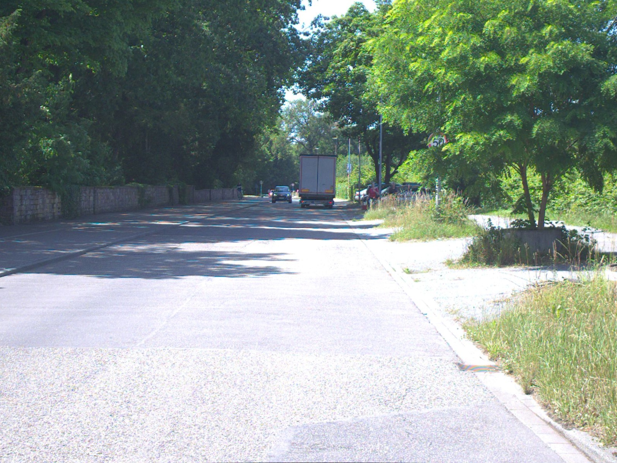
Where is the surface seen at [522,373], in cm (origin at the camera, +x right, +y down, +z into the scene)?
(168, 111, 1038)

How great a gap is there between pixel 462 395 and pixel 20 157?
2999 centimetres

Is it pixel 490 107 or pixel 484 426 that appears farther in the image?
pixel 490 107

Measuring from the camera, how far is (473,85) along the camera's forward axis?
73.5ft

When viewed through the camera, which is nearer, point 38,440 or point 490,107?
point 38,440

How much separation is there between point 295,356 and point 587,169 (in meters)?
12.6

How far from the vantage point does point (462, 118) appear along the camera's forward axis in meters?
24.7

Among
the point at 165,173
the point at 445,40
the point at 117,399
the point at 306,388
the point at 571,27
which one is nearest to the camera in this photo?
the point at 117,399

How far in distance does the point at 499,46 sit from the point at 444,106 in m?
2.44

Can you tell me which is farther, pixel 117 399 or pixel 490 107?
pixel 490 107

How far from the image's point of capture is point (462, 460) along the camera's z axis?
7.36m

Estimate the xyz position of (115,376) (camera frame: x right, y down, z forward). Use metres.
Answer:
(-1.49, 1.12, 10.24)

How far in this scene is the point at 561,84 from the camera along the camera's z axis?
22.5 meters

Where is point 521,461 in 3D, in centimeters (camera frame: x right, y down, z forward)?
(119, 127, 737)

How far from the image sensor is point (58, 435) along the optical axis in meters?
7.74

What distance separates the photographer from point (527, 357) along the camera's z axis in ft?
34.5

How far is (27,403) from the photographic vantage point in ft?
29.4

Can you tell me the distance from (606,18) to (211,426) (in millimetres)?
16273

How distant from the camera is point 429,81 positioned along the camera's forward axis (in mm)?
23208

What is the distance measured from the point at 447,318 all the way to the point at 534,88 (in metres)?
6.72

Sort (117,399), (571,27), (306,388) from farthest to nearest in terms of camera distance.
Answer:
(571,27), (306,388), (117,399)

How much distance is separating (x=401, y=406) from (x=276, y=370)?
71.1 inches

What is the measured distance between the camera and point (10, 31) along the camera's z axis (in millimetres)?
35262
